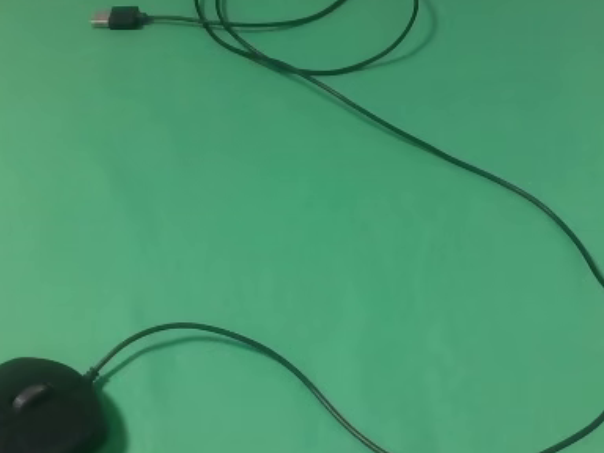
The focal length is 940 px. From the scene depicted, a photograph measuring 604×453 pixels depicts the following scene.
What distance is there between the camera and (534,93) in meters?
0.54

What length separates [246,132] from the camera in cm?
53.4

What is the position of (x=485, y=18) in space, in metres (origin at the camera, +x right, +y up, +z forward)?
(0.113, 0.129, 0.590)

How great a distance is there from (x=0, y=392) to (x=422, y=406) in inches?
7.00

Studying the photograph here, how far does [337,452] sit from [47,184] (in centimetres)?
22.7

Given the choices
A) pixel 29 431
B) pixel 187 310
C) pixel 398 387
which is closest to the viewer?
pixel 29 431

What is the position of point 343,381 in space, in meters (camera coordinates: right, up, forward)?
(0.018, -0.068, 0.419)

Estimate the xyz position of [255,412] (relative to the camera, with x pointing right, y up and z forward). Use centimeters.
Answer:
(-2.0, -8.1, 41.2)

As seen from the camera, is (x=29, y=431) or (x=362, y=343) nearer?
(x=29, y=431)

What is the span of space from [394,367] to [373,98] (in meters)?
0.18

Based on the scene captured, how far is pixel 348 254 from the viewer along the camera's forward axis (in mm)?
469

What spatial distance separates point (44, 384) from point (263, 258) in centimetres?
12.4

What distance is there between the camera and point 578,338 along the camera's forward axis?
0.43m

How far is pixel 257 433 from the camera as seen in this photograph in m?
0.41

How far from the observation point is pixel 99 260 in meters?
0.48

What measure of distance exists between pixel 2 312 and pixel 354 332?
0.17 meters

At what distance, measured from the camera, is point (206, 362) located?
431 millimetres

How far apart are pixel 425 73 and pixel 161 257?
197 millimetres

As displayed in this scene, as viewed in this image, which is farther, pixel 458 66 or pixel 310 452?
pixel 458 66

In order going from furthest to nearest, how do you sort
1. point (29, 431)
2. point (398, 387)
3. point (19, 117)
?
point (19, 117) → point (398, 387) → point (29, 431)

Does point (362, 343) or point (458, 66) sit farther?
point (458, 66)

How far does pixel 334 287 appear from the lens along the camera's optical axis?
1.495 feet

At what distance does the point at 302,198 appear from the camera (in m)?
0.50
